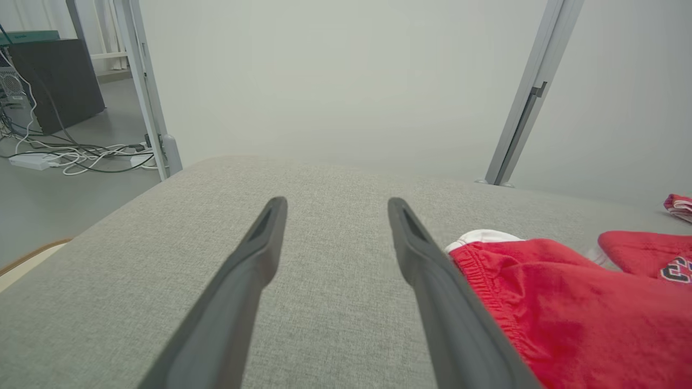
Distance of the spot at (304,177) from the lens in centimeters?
It's roughly 39.8cm from the lens.

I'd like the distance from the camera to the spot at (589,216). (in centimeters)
Maybe 35.0cm.

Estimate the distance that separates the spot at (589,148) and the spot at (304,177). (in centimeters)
Roughly 70.0cm in a straight line.

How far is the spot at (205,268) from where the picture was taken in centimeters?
Approximately 23.6cm.

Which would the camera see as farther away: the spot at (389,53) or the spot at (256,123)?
The spot at (256,123) sits farther back.

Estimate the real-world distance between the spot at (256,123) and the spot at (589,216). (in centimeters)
Around 74.9cm, point to point.

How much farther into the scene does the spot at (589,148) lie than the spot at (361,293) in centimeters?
It's 40.4cm deeper.

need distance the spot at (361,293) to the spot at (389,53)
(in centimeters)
I get 56.1cm.

